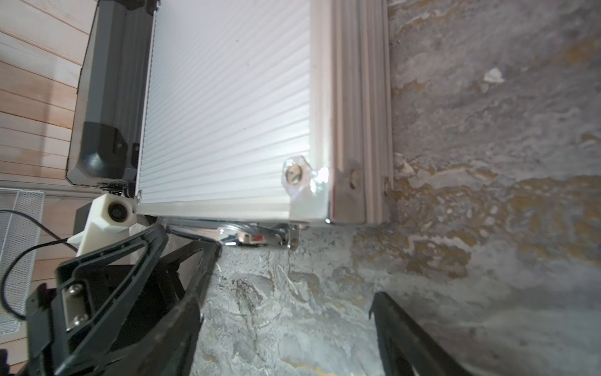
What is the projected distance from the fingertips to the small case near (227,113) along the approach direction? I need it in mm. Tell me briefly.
Around 45 mm forward.
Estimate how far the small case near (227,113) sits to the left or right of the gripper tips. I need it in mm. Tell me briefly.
Probably 31 mm to the left.
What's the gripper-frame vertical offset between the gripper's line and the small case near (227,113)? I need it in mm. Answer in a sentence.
Jog 71 mm up.
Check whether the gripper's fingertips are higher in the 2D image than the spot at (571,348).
Yes.
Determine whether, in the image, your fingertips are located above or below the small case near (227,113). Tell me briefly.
In the image, the fingertips are below the small case near (227,113).
